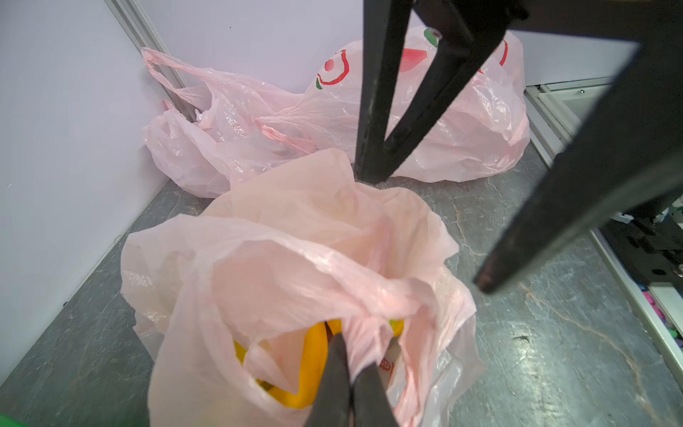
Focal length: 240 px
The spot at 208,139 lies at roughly 38 cm from the camera.
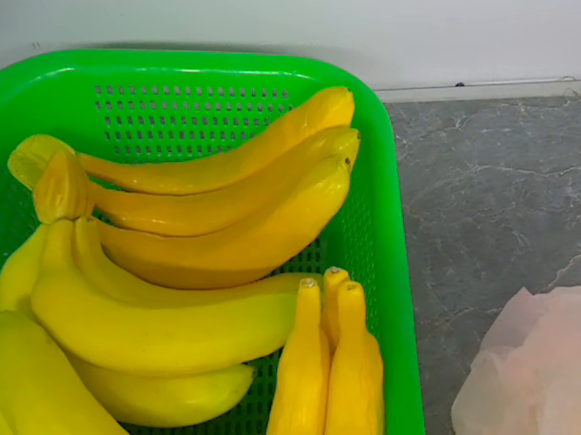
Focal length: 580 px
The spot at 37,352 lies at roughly 32 cm from the camera.
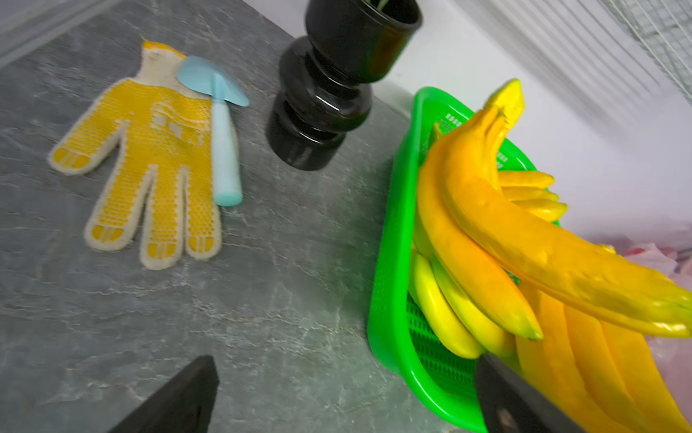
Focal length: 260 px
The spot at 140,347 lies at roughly 19 cm from the camera.
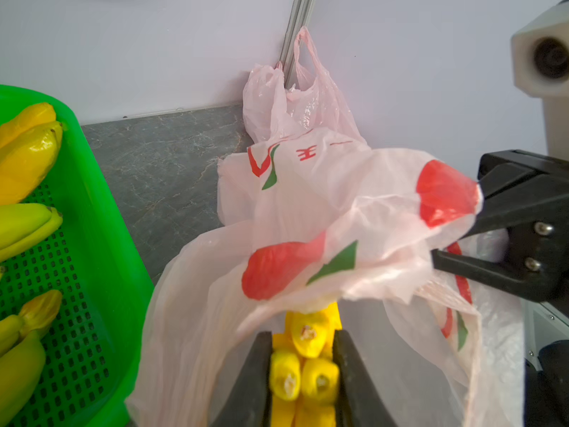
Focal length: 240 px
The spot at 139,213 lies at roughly 35 cm from the camera.
